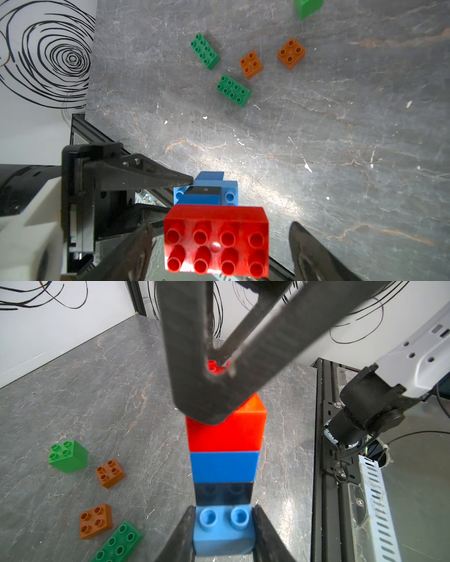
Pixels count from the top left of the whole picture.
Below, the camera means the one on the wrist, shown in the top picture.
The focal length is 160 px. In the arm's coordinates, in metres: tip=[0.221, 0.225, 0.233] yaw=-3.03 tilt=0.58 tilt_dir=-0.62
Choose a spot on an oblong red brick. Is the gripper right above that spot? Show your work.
Oblong red brick: at (216, 240)
Where the gripper would land: (221, 229)
Error right in the picture: about -0.002 m
Error up in the picture: about -0.006 m
Picture right, in the arm's axes = (cos(yaw), sin(yaw)) = (cos(-3.03), sin(-3.03)) = (-0.994, -0.111)
Picture up, in the arm's axes = (-sin(yaw), cos(yaw)) = (0.111, -0.994)
Move = error right * picture right + error up * picture up = -0.002 * (-0.994, -0.111) + (-0.006) * (0.111, -0.994) = (0.001, 0.006) m
Target = tip + move = (0.221, 0.225) + (0.001, 0.006) = (0.222, 0.231) m
Distance to move = sqrt(0.001^2 + 0.006^2) = 0.006 m
Lined up (within 0.02 m)? 0.006 < 0.02, so yes
